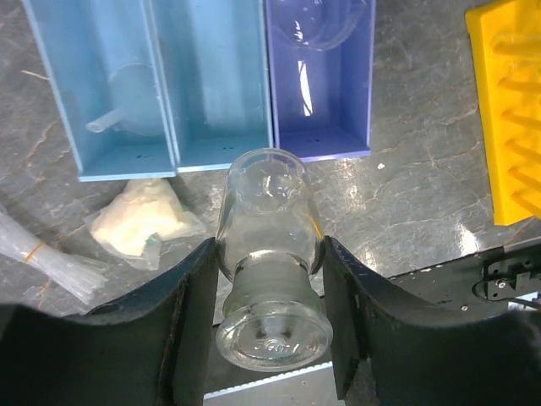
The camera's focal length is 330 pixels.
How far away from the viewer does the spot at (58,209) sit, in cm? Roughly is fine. 34 cm.
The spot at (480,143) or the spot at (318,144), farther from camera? The spot at (480,143).
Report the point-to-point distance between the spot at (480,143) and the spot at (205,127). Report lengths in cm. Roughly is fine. 28 cm.
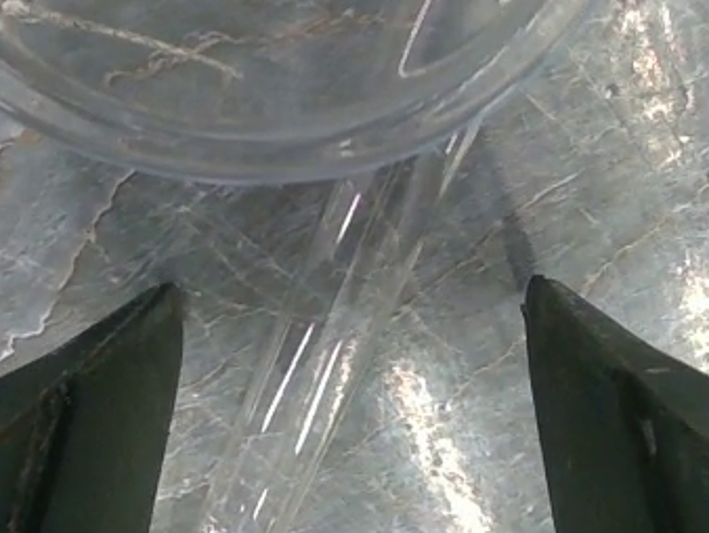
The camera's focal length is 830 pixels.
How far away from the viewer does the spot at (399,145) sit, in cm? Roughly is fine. 14 cm.
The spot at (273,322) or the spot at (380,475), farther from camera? The spot at (380,475).
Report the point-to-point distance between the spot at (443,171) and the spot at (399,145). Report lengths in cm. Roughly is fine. 1 cm.
